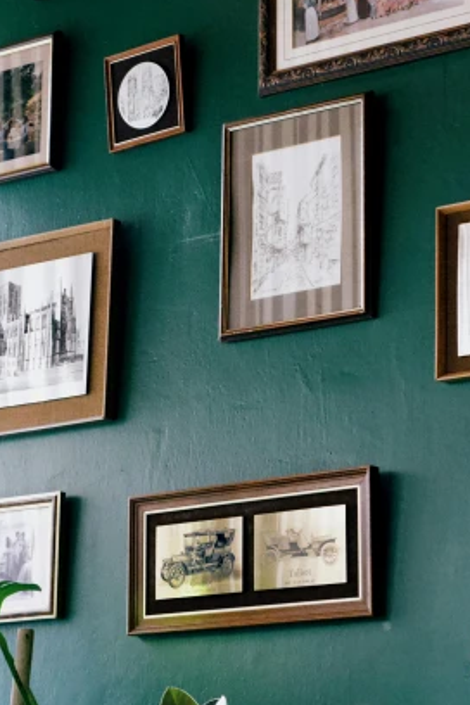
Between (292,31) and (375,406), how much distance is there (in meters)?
0.83

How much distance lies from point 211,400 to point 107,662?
586 mm

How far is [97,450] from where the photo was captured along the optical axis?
3.39 m

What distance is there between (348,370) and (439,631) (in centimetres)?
54

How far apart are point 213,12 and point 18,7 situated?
61cm

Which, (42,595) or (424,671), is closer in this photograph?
(424,671)

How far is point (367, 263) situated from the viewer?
3051 mm

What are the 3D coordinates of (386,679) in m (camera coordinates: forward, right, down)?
(2.89, 0.28, 0.60)

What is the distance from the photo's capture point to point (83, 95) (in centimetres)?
361

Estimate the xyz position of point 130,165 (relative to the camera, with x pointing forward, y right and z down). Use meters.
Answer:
(3.48, -0.23, -0.42)

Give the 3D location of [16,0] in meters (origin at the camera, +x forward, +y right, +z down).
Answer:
(3.79, -0.53, -0.85)

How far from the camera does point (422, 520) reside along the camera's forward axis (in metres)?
2.91

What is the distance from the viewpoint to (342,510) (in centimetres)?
297

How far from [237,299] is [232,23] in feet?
2.06

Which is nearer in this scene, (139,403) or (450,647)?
(450,647)

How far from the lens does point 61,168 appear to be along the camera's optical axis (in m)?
3.60

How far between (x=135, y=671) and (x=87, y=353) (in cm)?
69

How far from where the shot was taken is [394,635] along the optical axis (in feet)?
9.51

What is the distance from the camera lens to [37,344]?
3507mm

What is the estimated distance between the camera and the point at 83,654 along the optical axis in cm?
331
